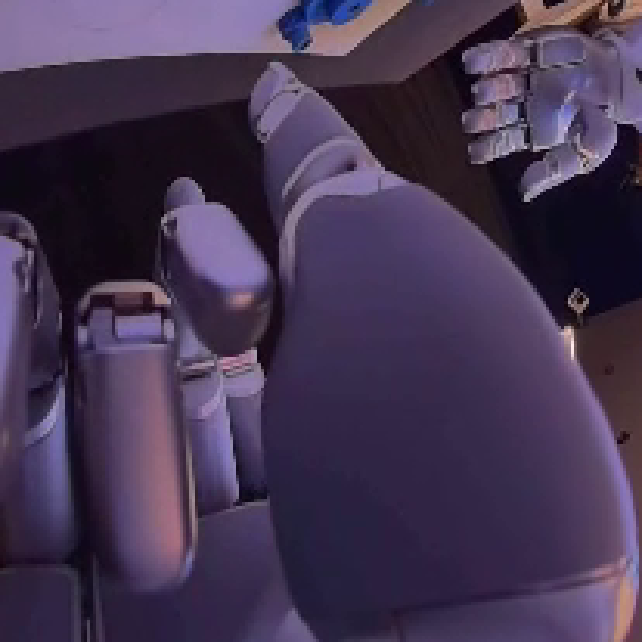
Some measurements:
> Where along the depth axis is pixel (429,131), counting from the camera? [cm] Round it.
About 188cm from the camera.
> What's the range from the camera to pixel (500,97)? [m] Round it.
Somewhere near 0.29m.
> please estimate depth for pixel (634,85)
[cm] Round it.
Approximately 25cm.
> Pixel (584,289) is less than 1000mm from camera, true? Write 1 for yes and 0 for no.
0
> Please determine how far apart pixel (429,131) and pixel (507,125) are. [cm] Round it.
Looks like 174cm.
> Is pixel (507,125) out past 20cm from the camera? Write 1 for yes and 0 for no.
1
